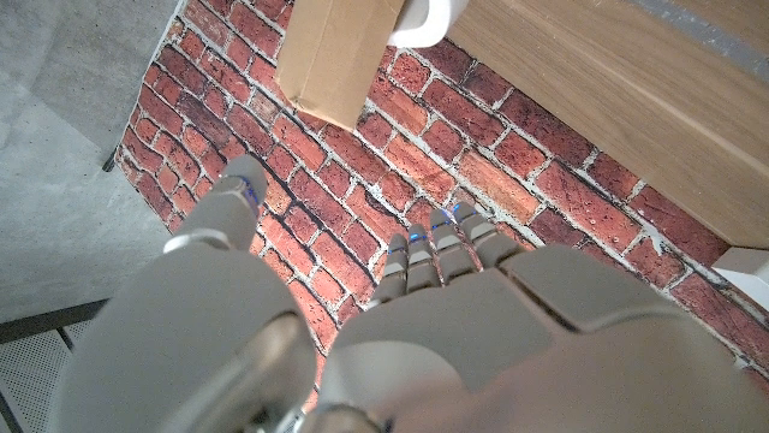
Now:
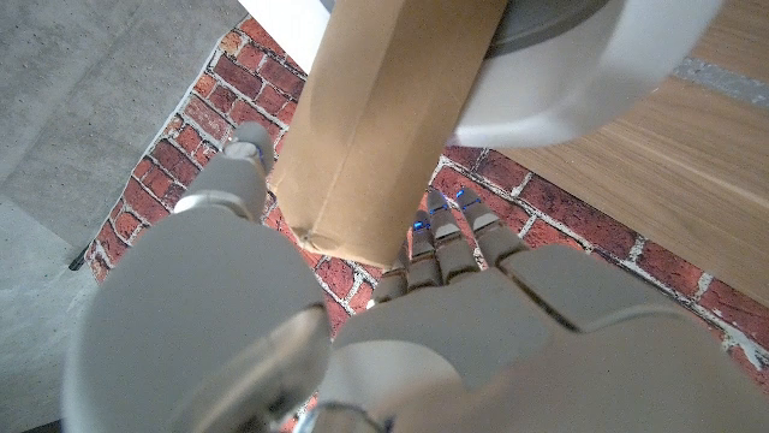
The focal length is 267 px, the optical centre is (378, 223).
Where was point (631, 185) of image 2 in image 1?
[587, 98]
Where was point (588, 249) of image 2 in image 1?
[549, 159]
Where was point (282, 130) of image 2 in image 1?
[282, 38]
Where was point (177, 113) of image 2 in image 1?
[177, 16]
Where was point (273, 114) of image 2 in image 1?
[272, 20]
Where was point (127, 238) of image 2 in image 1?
[150, 143]
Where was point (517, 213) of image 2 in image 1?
[494, 125]
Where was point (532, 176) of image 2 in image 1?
[514, 90]
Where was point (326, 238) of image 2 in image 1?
[308, 102]
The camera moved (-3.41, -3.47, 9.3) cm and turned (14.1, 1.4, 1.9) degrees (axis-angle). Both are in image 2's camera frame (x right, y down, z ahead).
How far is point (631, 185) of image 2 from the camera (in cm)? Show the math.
In image 1: (587, 98)
Lens distortion: small, but non-square pixels can throw off triangulation
Depth by eye ≈ 36.5 cm
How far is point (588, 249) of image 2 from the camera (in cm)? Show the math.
In image 1: (549, 159)
Lens distortion: small
Without the rotation = (549, 159) rotated by (-14.1, -1.4, -1.9) degrees = (534, 221)
Shift in x = 534 − 588 = -54 px
Pixels from centre = 534 − 378 = 156 px
Depth = (focal length × move right − pixels from centre × move ahead) / shift = (267 × (-3.41) − 156 × 9.3) / (-54) = (-910.47 − 1450.8) / (-54) = -2361.27 / (-54) = 43.7 cm
